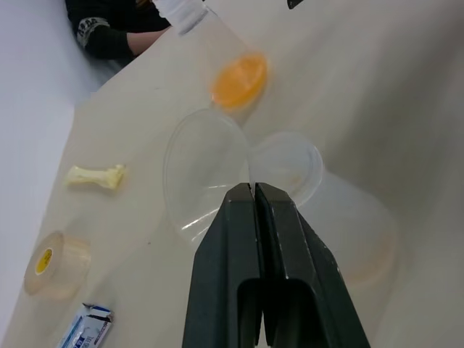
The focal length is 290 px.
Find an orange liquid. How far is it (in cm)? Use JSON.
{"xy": [247, 85], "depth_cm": 39.2}
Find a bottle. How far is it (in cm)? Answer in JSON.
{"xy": [233, 69], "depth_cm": 43.2}
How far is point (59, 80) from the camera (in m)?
0.80
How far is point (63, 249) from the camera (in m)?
0.40
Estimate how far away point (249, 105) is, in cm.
37.9
